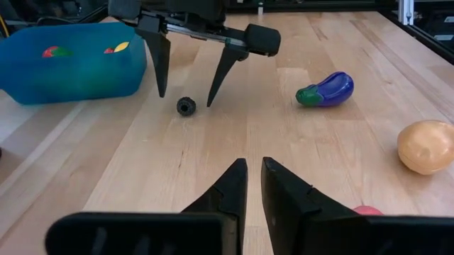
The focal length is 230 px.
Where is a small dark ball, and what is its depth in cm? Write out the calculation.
Location: (186, 105)
Endpoints: (176, 106), (196, 106)
Apparent size = 196 - 176 = 20 px
Physical size ~ 2.3 cm
Depth = focal length * physical size / apparent size = 230 * 2.3 / 20 = 26.4 cm
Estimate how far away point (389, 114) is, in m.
0.274
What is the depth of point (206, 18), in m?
0.240
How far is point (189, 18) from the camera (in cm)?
24.5
